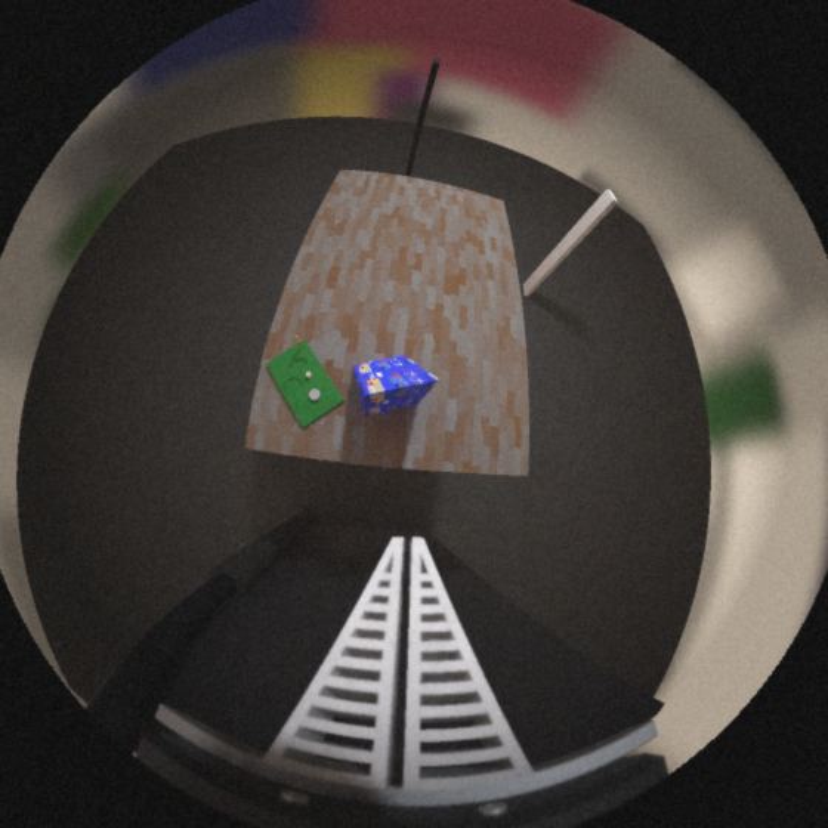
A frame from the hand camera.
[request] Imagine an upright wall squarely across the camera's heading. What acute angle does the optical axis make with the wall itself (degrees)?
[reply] 15°
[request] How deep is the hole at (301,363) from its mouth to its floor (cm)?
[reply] 0.4 cm
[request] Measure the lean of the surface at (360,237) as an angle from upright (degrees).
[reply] 90°
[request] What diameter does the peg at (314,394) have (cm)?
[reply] 2.3 cm
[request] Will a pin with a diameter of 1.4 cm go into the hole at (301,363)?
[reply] yes
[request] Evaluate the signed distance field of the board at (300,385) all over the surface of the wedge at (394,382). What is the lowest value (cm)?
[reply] 3.4 cm
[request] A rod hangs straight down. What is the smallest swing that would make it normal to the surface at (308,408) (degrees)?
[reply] 1°
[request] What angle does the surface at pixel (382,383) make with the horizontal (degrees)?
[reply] 55°
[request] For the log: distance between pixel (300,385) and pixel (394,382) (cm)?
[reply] 23.7 cm
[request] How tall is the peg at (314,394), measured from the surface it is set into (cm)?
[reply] 0.7 cm
